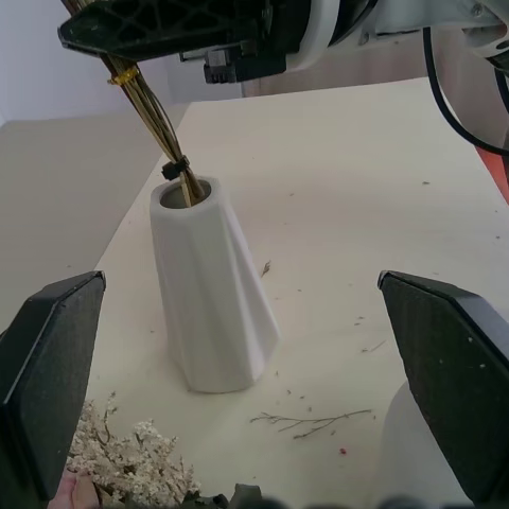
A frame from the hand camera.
[request] How far does the camera sit from the tall white vase? Answer in a sentence.
[reply] Its depth is about 25.9 centimetres.
[request] Does the tall white vase measure less than 4 centimetres from side to side?
[reply] No
